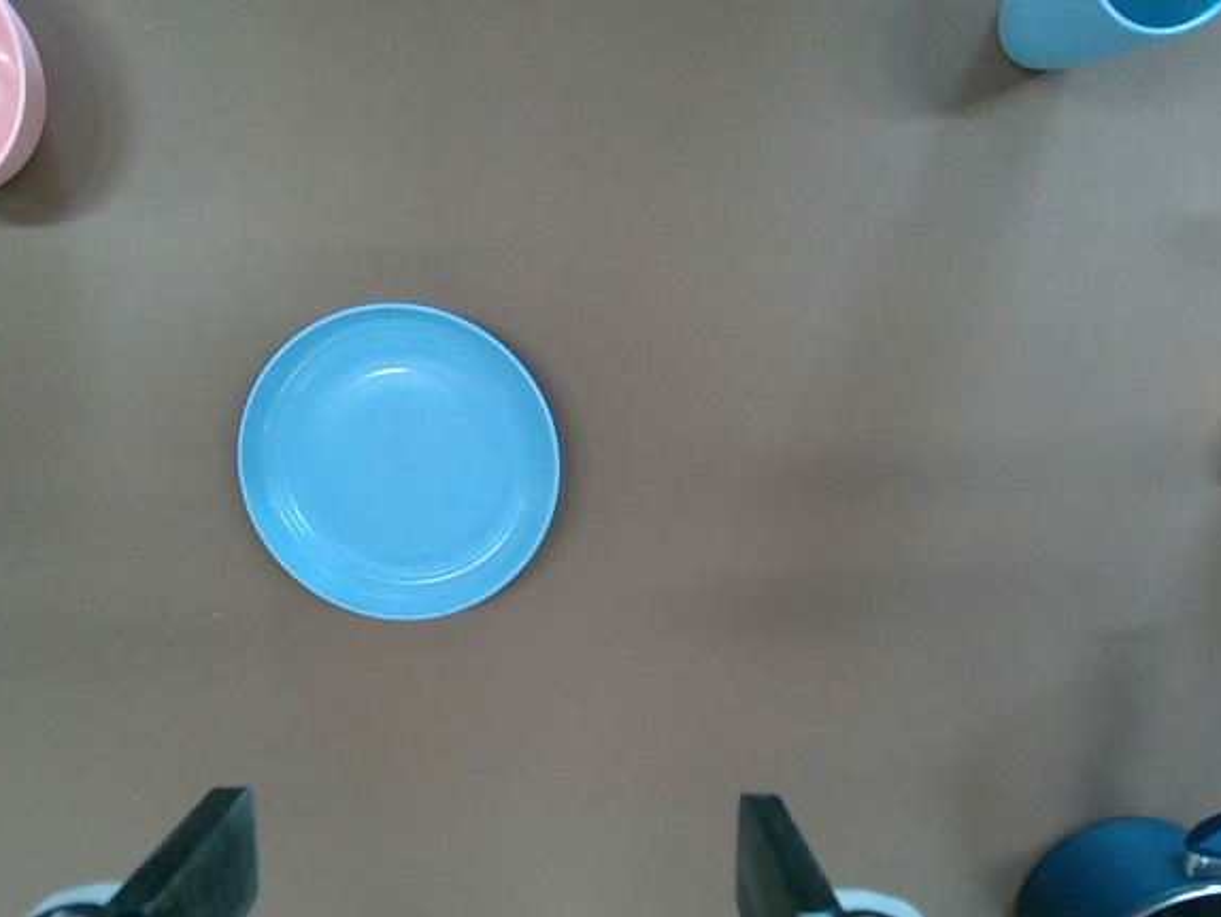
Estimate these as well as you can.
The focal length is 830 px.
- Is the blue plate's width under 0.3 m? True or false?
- True
